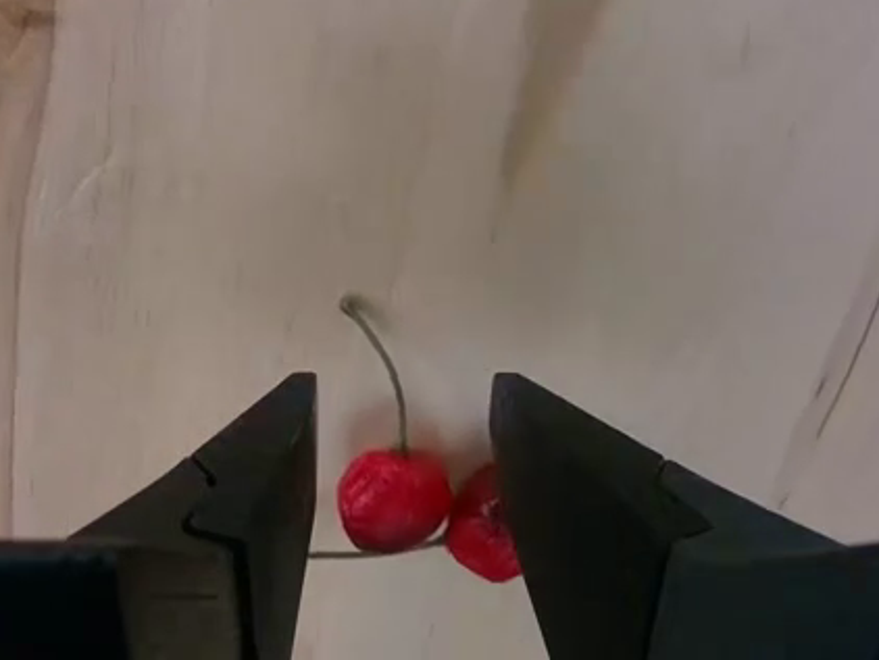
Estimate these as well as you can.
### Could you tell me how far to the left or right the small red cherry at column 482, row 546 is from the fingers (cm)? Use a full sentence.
Compared with the fingertips, the small red cherry at column 482, row 546 sits off to the side by 1.5 centimetres to the right.

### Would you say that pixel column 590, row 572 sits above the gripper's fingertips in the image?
No.

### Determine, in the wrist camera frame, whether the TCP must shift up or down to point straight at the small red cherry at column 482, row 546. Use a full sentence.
Per the wrist feed, pointing the jaws at the small red cherry at column 482, row 546 needs a move down.

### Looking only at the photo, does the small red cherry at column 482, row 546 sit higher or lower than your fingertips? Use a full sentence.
In the photo, the small red cherry at column 482, row 546 appears lower than the fingertips.

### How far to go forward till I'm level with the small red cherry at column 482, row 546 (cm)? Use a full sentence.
The small red cherry at column 482, row 546 lies ahead of the gripper tips, along the gripper axis, by 1.1 centimetres.

